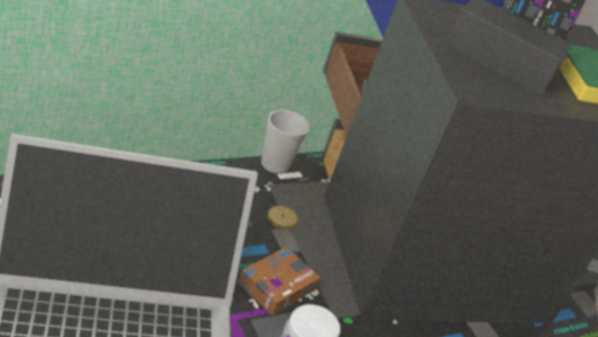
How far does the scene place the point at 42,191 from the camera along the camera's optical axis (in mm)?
1195

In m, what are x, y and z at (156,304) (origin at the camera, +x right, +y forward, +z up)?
(-0.191, 1.250, -0.183)

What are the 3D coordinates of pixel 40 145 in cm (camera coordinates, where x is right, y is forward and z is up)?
(-32.5, 118.0, 3.0)

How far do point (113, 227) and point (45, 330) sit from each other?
0.503 feet

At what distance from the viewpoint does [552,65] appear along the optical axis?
1.156 m

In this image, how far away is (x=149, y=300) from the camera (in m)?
1.253

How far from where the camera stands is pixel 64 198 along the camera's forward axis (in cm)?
120.2

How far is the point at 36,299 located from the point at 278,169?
1.608 ft

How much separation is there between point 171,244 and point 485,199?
430 mm

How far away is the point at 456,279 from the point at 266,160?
1.328 feet

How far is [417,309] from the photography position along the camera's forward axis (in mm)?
1354

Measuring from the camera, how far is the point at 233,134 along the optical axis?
1.947 m

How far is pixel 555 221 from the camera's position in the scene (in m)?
1.285

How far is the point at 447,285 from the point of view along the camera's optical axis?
133.1cm
